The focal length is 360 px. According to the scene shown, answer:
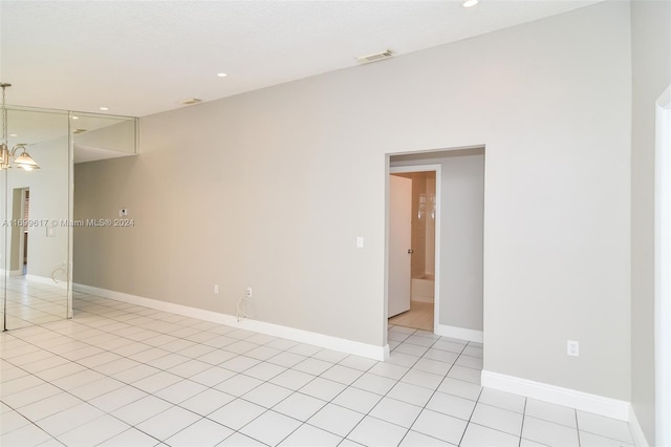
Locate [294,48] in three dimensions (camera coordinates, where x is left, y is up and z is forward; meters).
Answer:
(0.39, 1.66, 3.39)

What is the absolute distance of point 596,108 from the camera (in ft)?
8.92

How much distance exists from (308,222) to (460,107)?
2.03m

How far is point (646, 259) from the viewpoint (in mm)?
2254

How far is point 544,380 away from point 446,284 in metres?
1.76

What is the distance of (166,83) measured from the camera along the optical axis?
4.30 m

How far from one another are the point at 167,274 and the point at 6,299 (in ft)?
6.59

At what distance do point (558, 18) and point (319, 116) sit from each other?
2.37 metres

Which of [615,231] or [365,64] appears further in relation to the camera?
[365,64]

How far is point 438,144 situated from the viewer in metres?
3.39

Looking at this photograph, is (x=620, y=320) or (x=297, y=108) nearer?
(x=620, y=320)

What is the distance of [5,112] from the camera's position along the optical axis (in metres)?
4.76

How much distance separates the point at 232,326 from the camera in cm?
484

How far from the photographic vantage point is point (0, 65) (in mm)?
3699

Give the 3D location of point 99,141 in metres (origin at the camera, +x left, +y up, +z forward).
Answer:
(3.77, 1.31, 5.68)

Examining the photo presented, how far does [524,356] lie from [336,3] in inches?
125

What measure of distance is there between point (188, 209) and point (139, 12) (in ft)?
9.86

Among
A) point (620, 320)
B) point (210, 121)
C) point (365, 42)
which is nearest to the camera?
point (620, 320)

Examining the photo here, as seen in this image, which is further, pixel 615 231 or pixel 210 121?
pixel 210 121

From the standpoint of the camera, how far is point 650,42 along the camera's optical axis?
2.20 metres

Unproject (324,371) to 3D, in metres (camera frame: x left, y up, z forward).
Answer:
(0.11, -1.43, 3.44)

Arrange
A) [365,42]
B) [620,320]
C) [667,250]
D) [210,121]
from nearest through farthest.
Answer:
[667,250] < [620,320] < [365,42] < [210,121]

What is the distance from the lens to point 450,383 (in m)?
3.21
